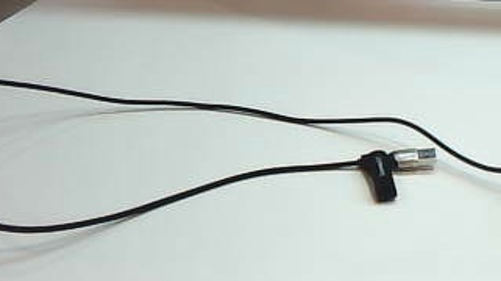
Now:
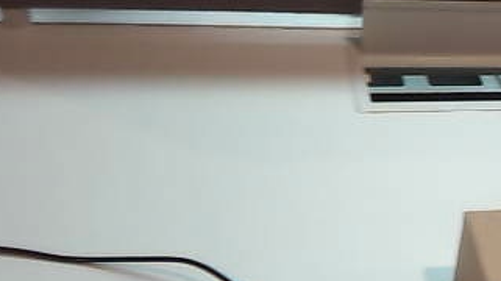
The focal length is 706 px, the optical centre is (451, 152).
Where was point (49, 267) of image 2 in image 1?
[279, 125]
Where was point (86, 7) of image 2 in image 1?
out of view
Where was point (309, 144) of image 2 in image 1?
out of view
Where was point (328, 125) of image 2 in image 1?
out of view
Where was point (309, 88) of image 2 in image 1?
out of view
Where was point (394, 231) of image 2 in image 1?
out of view
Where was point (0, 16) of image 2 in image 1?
out of view
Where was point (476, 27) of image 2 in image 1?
out of view
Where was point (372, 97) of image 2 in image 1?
out of view
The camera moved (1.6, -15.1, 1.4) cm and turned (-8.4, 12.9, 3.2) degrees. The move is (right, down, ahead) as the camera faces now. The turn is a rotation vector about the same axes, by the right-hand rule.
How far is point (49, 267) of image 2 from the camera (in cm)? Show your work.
Match in image 1: (279, 125)
Lens distortion: small
With the camera's turn undone = (279, 125) rotated by (8.4, -12.9, -3.2) degrees = (88, 28)
Disparity in y = 28 - 267 = -239 px
Pixels from centre = 28 - 152 = -124 px
Depth = (focal length * move down - pixels from centre * move ahead) / disparity = (706 * (-15.1) - (-124) * 1.4) / (-239) = (-10660.6 - (-173.6)) / (-239) = -10487 / (-239) = 43.9 cm
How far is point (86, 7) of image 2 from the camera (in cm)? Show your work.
Match in image 1: out of view, so can't triangulate
Depth ~ 66.2 cm
